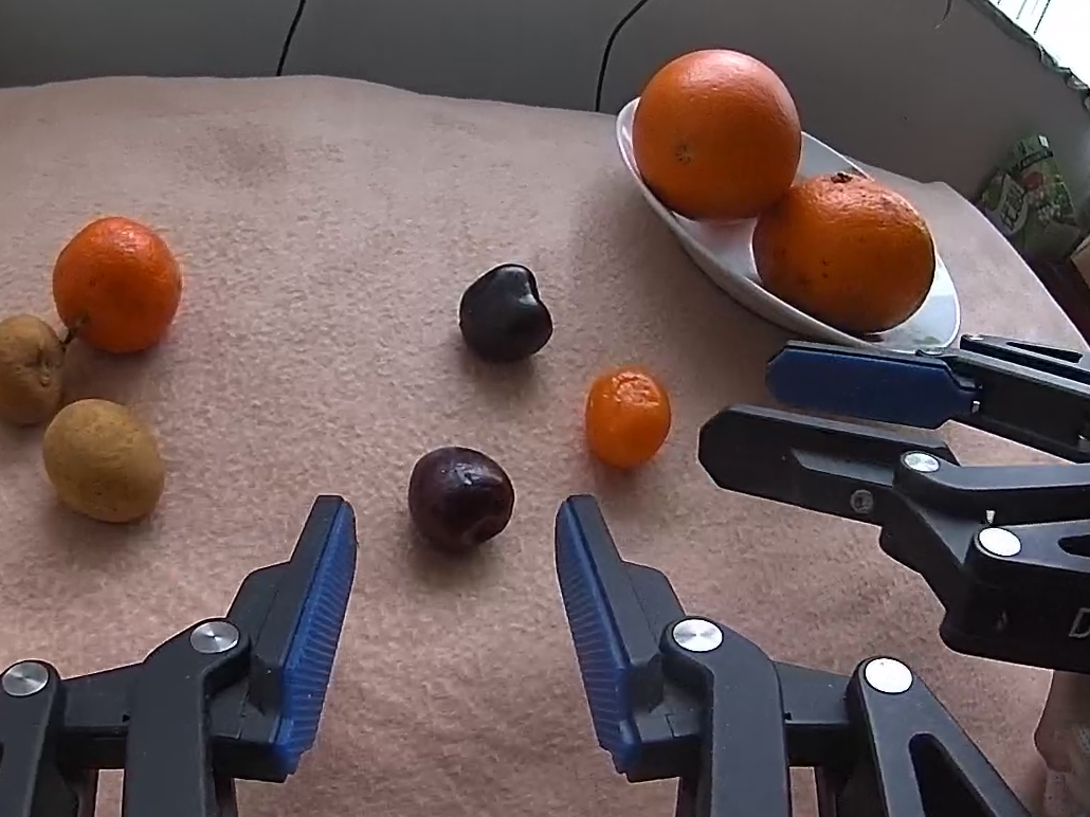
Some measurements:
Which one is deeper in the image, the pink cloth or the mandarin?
The mandarin

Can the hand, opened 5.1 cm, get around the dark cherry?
Yep

